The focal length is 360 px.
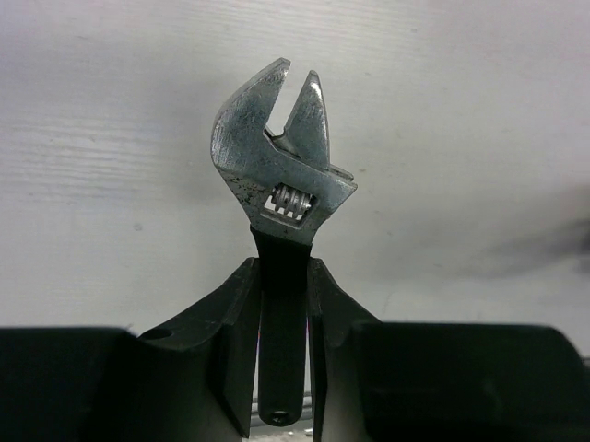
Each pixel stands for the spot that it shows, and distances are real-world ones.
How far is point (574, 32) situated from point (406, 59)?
0.104 meters

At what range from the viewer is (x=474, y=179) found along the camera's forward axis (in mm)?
232

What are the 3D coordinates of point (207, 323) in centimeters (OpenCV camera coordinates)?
(-2.0, 2.2, 8.0)

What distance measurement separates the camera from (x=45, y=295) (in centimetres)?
20.2

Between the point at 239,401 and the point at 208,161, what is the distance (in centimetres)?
12.6

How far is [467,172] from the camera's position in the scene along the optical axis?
22.9 cm

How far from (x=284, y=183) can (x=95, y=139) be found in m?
0.112

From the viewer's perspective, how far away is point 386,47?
0.184m

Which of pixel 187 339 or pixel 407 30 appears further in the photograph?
pixel 407 30

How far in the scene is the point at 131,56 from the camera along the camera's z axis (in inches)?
6.35

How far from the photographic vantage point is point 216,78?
0.568ft

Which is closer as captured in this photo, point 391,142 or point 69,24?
point 69,24

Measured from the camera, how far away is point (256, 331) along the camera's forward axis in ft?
0.471

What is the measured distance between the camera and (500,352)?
32mm

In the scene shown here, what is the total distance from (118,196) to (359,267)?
0.152m

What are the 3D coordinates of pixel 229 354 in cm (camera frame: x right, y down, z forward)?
(-1.7, 3.1, 8.8)

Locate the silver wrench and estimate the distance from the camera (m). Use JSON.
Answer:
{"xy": [277, 157], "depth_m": 0.112}

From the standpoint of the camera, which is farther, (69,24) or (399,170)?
(399,170)
